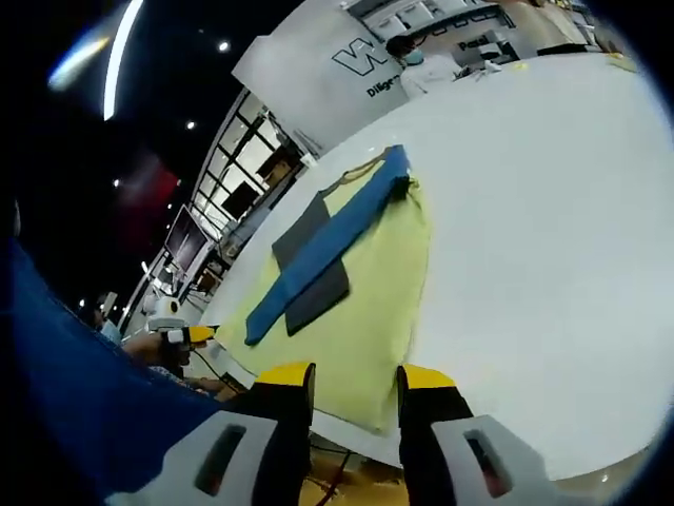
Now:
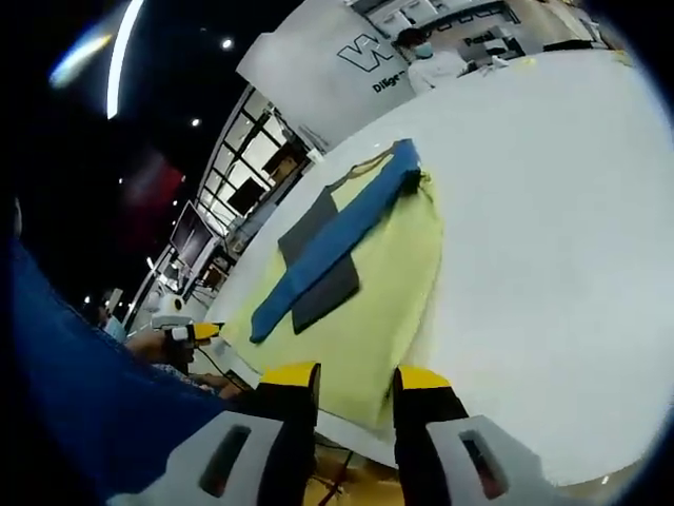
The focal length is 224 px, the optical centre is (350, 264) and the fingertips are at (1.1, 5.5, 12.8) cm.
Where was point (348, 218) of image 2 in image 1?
[339, 223]
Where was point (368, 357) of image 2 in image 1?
[361, 359]
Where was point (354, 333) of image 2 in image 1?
[345, 335]
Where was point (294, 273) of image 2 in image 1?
[288, 276]
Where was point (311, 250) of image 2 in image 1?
[304, 254]
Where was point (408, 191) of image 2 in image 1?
[397, 197]
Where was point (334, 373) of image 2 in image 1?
[328, 375]
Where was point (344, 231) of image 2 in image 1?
[336, 236]
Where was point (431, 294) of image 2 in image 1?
[420, 297]
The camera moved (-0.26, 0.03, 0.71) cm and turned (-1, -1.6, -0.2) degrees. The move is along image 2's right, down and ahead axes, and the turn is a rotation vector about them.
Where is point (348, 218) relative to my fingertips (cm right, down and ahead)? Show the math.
In image 1: (339, 223)
Lens distortion: small
Without the rotation = (339, 223) rotated by (1, 1.6, 0.2) degrees = (345, 219)
Shift in x = 345 − 348 = -3 px, too small to triangulate
Depth by eye ≈ 30.3 cm
Right of the camera ≈ -0.4 cm
Down from the camera ≈ -6.3 cm
From the fingertips = (right, down, depth) − fingertips = (-0.4, -6.3, 30.3) − (1.1, 5.5, 12.8) = (-1.5, -11.8, 17.5) cm
Would closing now pinch that exact spot? no
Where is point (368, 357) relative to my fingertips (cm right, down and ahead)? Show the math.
In image 1: (361, 359)
Lens distortion: small
Without the rotation = (361, 359) rotated by (1, 1.6, 0.2) degrees = (367, 355)
Shift in y = 355 − 357 = -2 px, too small to triangulate
Depth by eye ≈ 14.5 cm
Right of the camera ≈ 1.2 cm
Down from the camera ≈ 6.5 cm
From the fingertips = (right, down, depth) − fingertips = (1.2, 6.5, 14.5) − (1.1, 5.5, 12.8) = (0.1, 1.0, 1.7) cm
Would closing now pinch that exact spot? no
